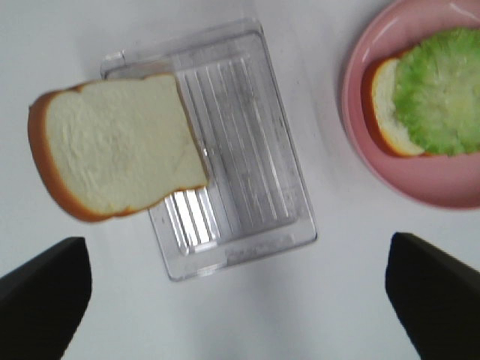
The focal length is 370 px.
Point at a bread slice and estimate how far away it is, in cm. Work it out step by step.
Pixel: (112, 144)
Edges: (92, 81), (135, 212)
Size in pixels = sqrt((135 - 92)^2 + (212 - 81)^2) = 138 px
True size: about 9.5 cm
Distance = focal length * true size / size in pixels = 370 * 9.5 / 138 = 25.5 cm
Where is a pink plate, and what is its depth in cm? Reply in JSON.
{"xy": [445, 181], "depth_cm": 35.4}
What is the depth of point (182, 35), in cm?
34.3
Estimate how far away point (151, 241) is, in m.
0.353
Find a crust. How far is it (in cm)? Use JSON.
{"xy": [62, 195], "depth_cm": 23.1}
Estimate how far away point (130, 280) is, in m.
0.355
